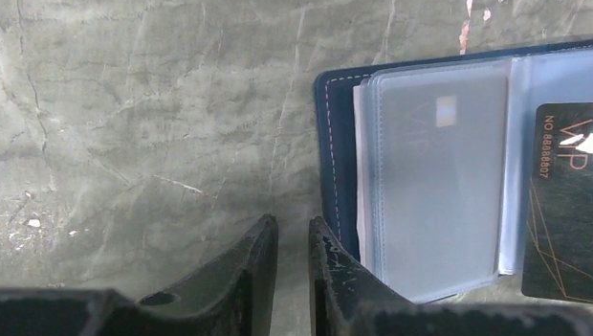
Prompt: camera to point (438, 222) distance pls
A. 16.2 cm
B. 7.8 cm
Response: A

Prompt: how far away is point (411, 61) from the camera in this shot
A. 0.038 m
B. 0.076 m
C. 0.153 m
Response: C

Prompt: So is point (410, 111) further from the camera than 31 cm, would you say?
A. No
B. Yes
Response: A

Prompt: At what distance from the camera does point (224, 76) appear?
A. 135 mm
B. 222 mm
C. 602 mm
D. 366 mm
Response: A

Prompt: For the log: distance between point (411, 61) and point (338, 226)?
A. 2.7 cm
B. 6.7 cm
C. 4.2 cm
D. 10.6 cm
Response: B

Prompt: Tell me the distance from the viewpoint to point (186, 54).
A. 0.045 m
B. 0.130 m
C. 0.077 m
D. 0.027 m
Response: B

